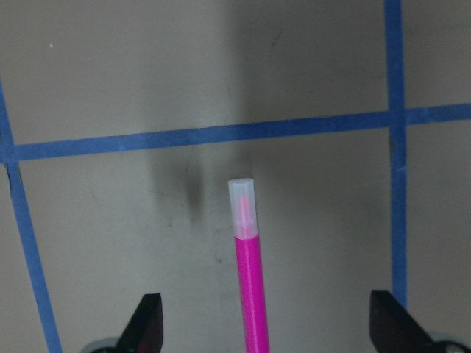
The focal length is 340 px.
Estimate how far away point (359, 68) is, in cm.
20.1
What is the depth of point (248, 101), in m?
0.206
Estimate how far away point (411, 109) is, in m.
0.206
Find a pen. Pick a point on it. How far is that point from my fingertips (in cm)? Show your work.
Where the fingertips would meet: at (263, 300), depth ≈ 16.0 cm
Pen: at (249, 294), depth ≈ 22.1 cm
Forward = object depth - fingertip depth = 22.1 - 16.0 = 6.1 cm
Right of the fingertips ≈ -0.4 cm
Down from the fingertips ≈ 1.8 cm
Total distance = sqrt(forward^2 + right^2 + down^2) = sqrt(6.1^2 + (-0.4)^2 + 1.8^2) = 6.4 cm
